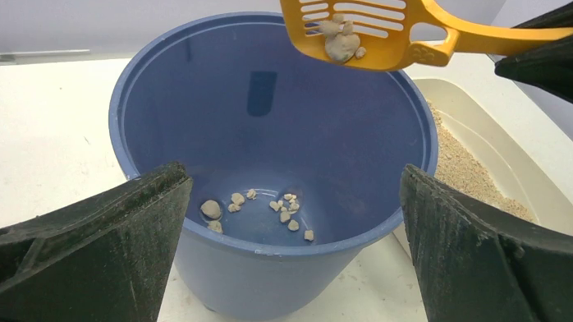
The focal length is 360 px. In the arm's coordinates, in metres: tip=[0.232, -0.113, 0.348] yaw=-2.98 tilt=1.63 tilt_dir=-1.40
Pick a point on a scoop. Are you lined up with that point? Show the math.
Scoop: at (351, 2)
Going straight down, the gripper lands at: (264, 264)
Gap right in the image: about 0.041 m
Gap up in the image: about 0.168 m
Image right, in the arm's axes = (cos(yaw), sin(yaw)) = (cos(-2.98), sin(-2.98)) = (-0.987, -0.161)
Image up, in the arm's axes = (-sin(yaw), cos(yaw)) = (0.161, -0.987)
Move = gap right * image right + gap up * image up = 0.041 * (-0.987, -0.161) + 0.168 * (0.161, -0.987) = (-0.013, -0.172) m
Goal = tip + move = (0.232, -0.113) + (-0.013, -0.172) = (0.219, -0.285) m
Length of the move = sqrt((-0.013)^2 + (-0.172)^2) = 0.172 m
Lined up (within 0.02 m)? 0.172 >= 0.02, so no
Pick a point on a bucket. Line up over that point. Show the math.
Bucket: at (146, 93)
Going straight down, the gripper lands at: (264, 264)
Gap right in the image: about -0.110 m
Gap up in the image: about 0.129 m
Image right, in the arm's axes = (cos(yaw), sin(yaw)) = (cos(-2.98), sin(-2.98)) = (-0.987, -0.161)
Image up, in the arm's axes = (-sin(yaw), cos(yaw)) = (0.161, -0.987)
Move = gap right * image right + gap up * image up = -0.110 * (-0.987, -0.161) + 0.129 * (0.161, -0.987) = (0.129, -0.110) m
Goal = tip + move = (0.232, -0.113) + (0.129, -0.110) = (0.361, -0.223) m
Length of the move = sqrt(0.129^2 + (-0.110)^2) = 0.170 m
Lined up before moving (within 0.02 m)? 0.170 >= 0.02, so no
